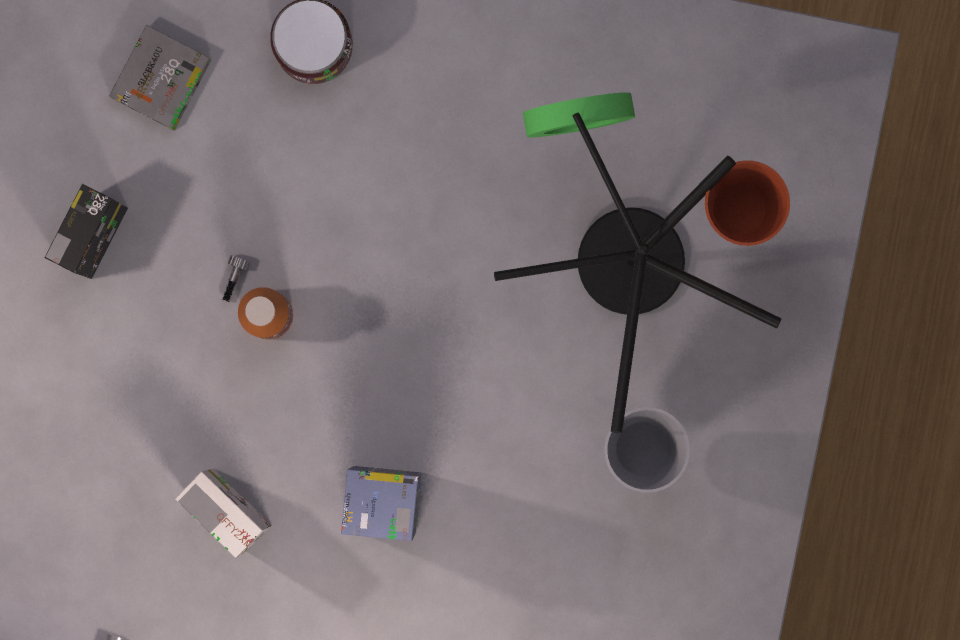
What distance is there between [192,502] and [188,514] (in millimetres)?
168

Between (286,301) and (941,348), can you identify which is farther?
(941,348)

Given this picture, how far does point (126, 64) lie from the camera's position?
3701 mm

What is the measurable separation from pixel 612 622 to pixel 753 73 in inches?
23.91

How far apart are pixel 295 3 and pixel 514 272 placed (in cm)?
38.4

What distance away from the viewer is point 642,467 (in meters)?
3.629

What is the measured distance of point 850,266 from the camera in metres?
3.724

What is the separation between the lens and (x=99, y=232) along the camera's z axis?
359.6cm

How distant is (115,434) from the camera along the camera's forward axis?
371.9cm

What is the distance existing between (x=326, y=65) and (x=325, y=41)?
0.025 m

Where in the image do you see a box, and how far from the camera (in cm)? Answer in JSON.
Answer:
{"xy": [86, 232], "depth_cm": 356.6}

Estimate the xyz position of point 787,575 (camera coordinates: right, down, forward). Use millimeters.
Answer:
(329, 273, 3716)

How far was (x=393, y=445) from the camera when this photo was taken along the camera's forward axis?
3.719 metres

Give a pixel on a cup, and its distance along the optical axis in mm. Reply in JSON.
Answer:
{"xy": [748, 204], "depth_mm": 3562}

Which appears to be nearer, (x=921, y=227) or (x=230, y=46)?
(x=230, y=46)

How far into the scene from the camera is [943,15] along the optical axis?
14.416 ft

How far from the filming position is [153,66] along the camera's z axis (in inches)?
145.70

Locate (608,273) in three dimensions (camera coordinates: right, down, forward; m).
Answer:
(0.137, -0.050, 3.710)

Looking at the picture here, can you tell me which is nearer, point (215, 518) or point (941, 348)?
point (215, 518)
